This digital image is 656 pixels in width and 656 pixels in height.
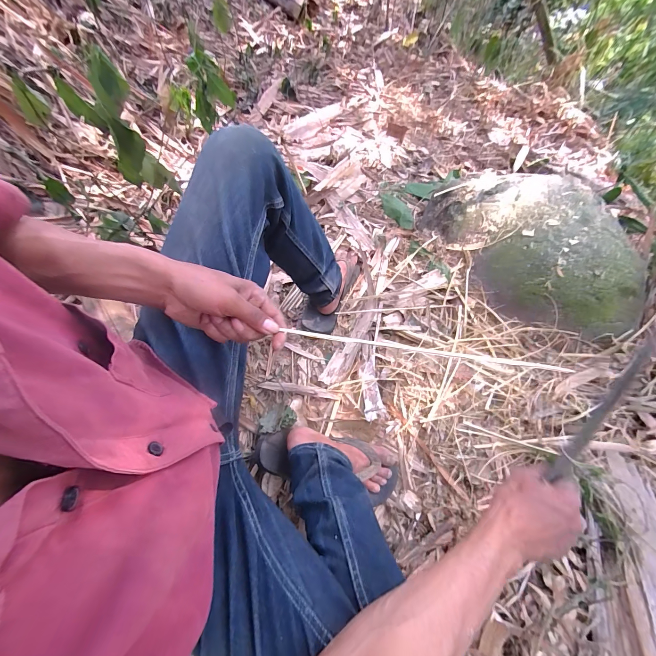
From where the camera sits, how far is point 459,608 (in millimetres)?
255

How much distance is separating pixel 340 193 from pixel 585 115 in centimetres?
169.0

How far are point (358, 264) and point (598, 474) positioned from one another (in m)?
0.649

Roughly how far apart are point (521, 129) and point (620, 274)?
139.2cm

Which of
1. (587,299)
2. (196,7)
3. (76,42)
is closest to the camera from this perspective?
(587,299)

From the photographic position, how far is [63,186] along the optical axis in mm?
748

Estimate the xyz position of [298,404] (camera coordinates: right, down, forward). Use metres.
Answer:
(-0.060, 0.156, 0.622)

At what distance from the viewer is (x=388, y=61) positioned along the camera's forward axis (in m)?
1.609

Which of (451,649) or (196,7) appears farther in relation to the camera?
(196,7)

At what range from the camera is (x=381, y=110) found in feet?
4.959

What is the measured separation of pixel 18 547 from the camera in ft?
0.408

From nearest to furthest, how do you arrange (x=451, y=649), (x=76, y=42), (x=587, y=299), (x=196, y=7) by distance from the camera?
(x=451, y=649)
(x=587, y=299)
(x=76, y=42)
(x=196, y=7)

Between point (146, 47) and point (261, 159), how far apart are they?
163.6cm

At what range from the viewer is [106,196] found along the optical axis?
0.780 metres

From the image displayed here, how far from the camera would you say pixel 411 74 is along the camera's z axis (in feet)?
5.353

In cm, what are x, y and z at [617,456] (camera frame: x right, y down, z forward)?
(54.3, 24.2, 57.3)

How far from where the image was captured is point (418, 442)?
0.607 metres

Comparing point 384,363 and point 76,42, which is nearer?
point 384,363

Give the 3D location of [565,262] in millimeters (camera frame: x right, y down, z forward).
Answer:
(511, -140, 656)

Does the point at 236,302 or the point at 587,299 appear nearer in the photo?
the point at 236,302

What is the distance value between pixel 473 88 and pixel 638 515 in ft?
6.440

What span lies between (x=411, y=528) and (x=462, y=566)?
0.297 metres

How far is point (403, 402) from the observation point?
63.4 centimetres
